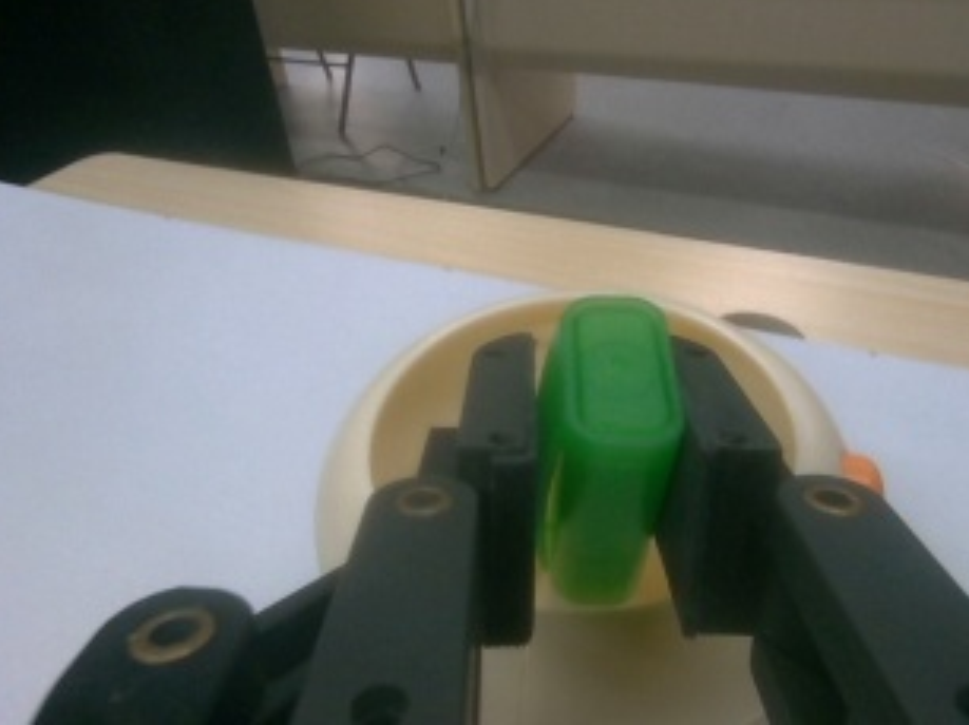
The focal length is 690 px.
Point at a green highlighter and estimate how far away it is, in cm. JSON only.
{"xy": [612, 409], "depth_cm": 8.3}
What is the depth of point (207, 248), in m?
0.383
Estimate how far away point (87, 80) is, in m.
0.995
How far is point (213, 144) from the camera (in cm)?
116.8
